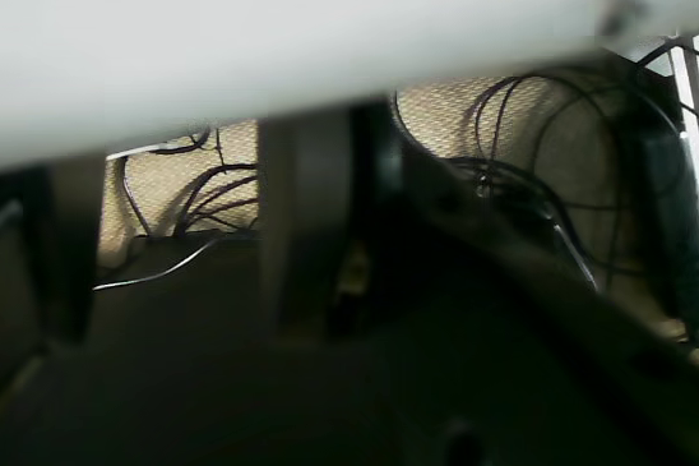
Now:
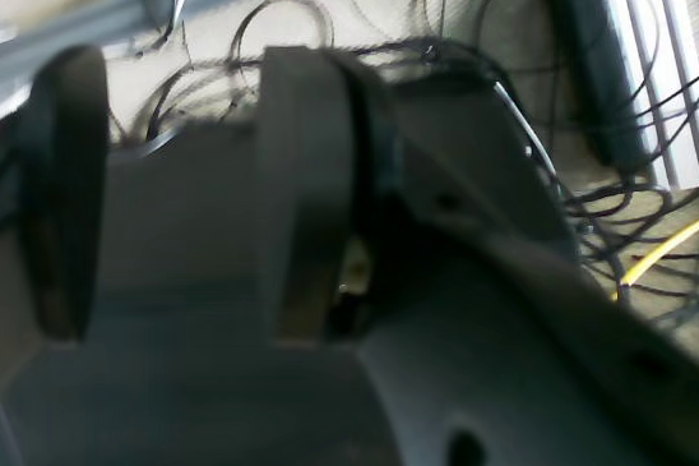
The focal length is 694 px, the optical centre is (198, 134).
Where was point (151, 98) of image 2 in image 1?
[179, 196]
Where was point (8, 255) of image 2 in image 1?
on the gripper
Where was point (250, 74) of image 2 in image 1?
hidden
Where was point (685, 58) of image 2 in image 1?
out of view
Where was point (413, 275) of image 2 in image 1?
on the gripper
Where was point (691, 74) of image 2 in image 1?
out of view
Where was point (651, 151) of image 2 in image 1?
out of view
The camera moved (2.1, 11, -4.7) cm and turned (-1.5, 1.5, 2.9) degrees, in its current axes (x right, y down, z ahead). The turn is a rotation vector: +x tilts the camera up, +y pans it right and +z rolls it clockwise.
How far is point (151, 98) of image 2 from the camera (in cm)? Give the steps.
Same point in image 1: (179, 196)
Lens distortion: small
Without the rotation = (179, 196) rotated by (1.5, -1.5, -2.9) degrees = (164, 179)
Shift in y = 179 - 98 = 81 px
Pixels from centre = 179 - 134 = 45 px
Depth = (focal length × move down - pixels from centre × move ahead) / shift = (694 × 11 - 45 × (-4.7)) / 81 = (7634 - (-211.5)) / 81 = 7845.5 / 81 = 96.9 cm
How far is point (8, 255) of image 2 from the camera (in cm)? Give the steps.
Same point in image 1: it moves with the camera, so can't triangulate
Depth ≈ 8.9 cm
